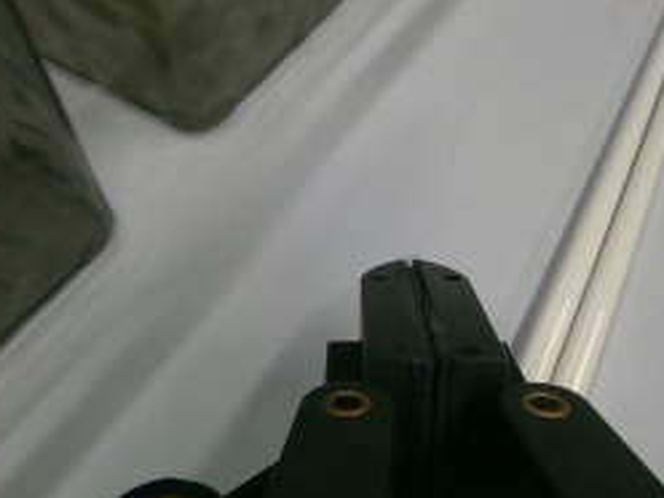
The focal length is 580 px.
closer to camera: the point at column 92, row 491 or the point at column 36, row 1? the point at column 92, row 491
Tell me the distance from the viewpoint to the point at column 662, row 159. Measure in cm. 15.3cm
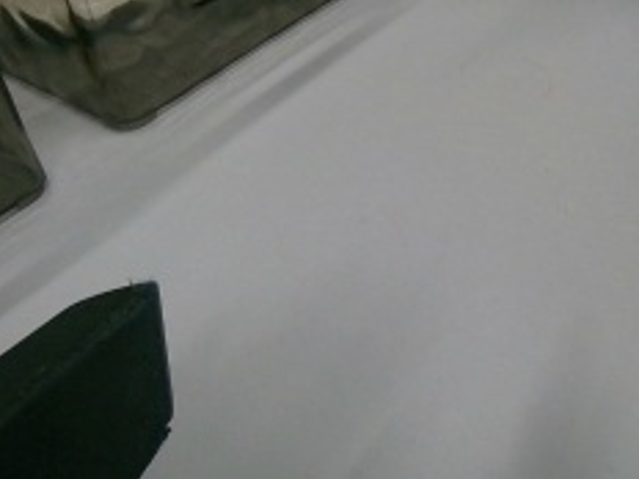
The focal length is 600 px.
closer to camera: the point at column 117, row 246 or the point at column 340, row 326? the point at column 340, row 326
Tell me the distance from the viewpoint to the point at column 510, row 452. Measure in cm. 13.5cm
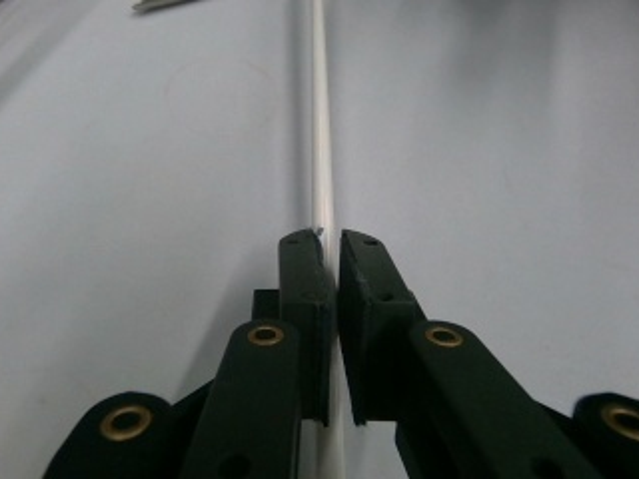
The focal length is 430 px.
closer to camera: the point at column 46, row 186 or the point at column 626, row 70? the point at column 46, row 186
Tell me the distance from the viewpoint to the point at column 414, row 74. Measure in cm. 16.8cm
